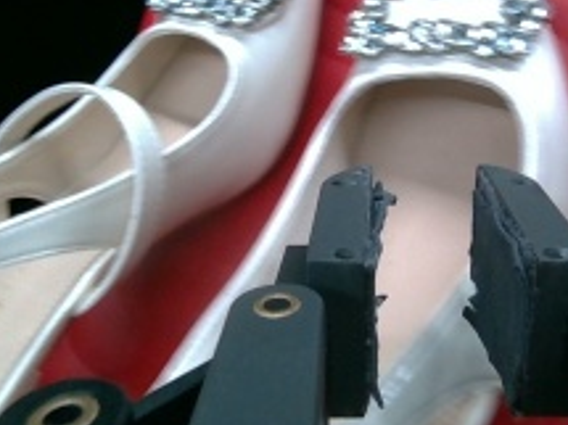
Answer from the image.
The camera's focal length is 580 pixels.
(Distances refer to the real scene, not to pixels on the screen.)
The direct distance between the point at (455, 35) and the point at (540, 101) works out to 35 millimeters.
Of the point at (231, 30) and the point at (556, 402), the more distant from the viewpoint is the point at (231, 30).
With the point at (519, 194) set to zero depth, the point at (455, 35) sits at 76 millimeters.
From where the picture was taken, the point at (170, 91) is about 235 millimeters away.
Measured point to point, the point at (556, 402) and the point at (519, 194) are 34 millimeters apart.
Comparing the point at (257, 326) with the point at (540, 101), the nearer to the camera is the point at (257, 326).
